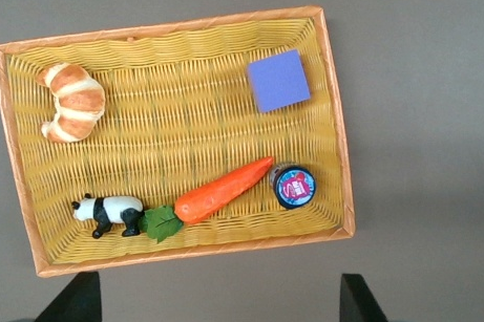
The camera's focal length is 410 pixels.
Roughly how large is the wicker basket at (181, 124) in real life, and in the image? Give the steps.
Real size ≈ 39.4 cm
Edge pixels: (12, 161), (341, 119)
Apparent size = √((341 - 12)² + (161 - 119)²) = 332 px
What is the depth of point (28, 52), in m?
0.485
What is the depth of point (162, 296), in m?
0.562
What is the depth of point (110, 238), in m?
0.531
